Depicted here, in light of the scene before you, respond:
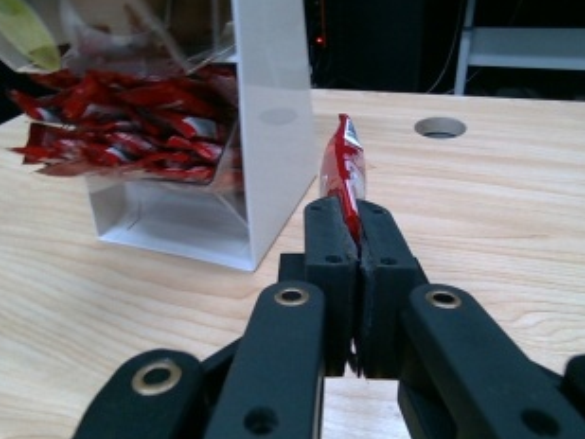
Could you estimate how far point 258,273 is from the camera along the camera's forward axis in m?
0.271

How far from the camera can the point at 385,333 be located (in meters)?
0.080

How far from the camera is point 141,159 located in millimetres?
223

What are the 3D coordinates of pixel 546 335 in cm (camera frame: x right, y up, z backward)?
(13.1, -6.0, -20.6)

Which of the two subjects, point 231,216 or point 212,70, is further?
point 231,216

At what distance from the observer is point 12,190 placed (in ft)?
1.341

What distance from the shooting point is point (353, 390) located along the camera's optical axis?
198 mm

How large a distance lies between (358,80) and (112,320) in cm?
155.9

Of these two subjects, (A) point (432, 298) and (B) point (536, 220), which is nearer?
(A) point (432, 298)

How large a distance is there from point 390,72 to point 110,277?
1.477m

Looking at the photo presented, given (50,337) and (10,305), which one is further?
(10,305)

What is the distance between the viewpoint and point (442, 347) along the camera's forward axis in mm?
60

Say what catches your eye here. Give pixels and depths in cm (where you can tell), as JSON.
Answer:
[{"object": "long red sachet", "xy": [345, 169]}, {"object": "white dispenser box", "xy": [269, 114], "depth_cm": 25.9}]

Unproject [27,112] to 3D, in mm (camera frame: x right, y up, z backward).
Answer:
(-148, 60, -235)

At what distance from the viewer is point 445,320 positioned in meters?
0.066

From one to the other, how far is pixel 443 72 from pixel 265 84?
1.742 metres

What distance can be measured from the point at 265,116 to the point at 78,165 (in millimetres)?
107

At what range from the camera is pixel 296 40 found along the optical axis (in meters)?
0.279
